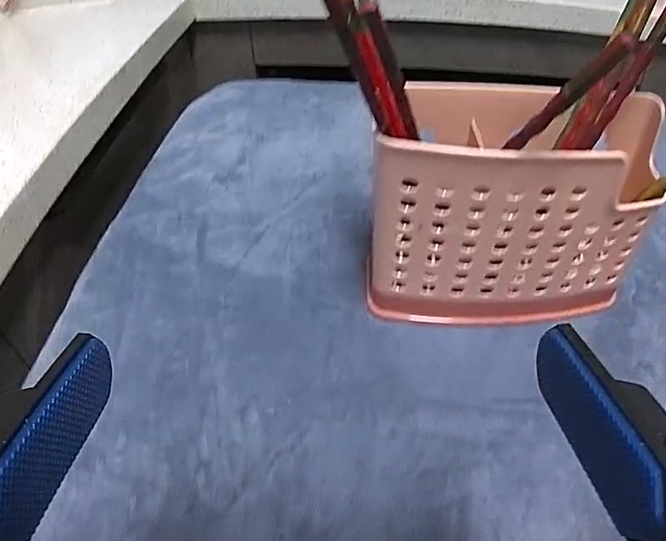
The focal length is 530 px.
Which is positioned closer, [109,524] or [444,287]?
[109,524]

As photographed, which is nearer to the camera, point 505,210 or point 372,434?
point 505,210

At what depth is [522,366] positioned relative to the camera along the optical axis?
328mm

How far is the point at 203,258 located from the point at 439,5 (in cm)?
46.4

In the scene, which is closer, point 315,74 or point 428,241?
point 428,241

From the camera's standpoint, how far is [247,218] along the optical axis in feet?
1.387

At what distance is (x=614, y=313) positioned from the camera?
1.145ft

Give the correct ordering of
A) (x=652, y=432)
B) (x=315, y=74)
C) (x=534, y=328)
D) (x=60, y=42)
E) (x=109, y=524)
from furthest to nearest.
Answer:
(x=315, y=74) > (x=60, y=42) > (x=534, y=328) > (x=109, y=524) > (x=652, y=432)

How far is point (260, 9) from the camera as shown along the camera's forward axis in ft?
2.103

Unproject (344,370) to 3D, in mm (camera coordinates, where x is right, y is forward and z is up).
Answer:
(7, 332, -64)

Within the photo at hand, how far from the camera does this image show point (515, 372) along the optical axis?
325mm

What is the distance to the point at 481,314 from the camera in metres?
0.348

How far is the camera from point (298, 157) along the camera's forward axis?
0.472 meters

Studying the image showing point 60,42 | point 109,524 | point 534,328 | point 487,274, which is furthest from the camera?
point 60,42

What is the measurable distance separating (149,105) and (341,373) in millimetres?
427

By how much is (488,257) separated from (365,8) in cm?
17.1

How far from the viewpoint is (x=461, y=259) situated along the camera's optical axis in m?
0.313

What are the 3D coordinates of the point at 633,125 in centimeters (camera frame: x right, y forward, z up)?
(19.8, 29.3, 8.6)

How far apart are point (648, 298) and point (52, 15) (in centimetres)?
81.5

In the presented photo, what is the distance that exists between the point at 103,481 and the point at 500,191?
28.3 centimetres

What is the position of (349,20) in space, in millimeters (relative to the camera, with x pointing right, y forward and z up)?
(7, 189, 97)

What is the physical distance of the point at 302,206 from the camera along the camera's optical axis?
1.409 ft

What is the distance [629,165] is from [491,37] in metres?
0.416
